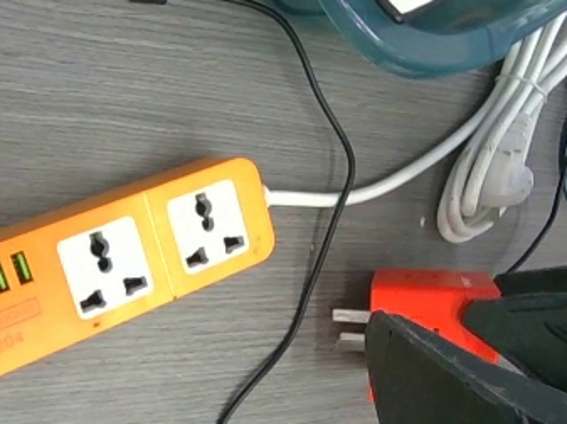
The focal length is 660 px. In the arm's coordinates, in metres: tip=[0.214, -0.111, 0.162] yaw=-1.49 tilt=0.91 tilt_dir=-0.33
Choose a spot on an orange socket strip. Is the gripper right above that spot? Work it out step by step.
Orange socket strip: pixel (7, 273)
Where the gripper would land: (38, 273)
Error right in the image ≈ -0.012 m
Error up in the image ≈ 0.001 m
Image right, in the arm's axes = (cos(yaw), sin(yaw)) = (cos(-1.49), sin(-1.49)) = (0.081, -0.997)
Image up, in the arm's axes = (-sin(yaw), cos(yaw)) = (0.997, 0.081)
Move = error right × image right + error up × image up = -0.012 × (0.081, -0.997) + 0.001 × (0.997, 0.081) = (0.000, 0.012) m
New position = tip + move = (0.214, -0.111) + (0.000, 0.012) = (0.214, -0.099) m
Distance to move = √(0.000² + 0.012²) = 0.012 m
Lined up (within 0.02 m)? 0.012 < 0.02, so yes
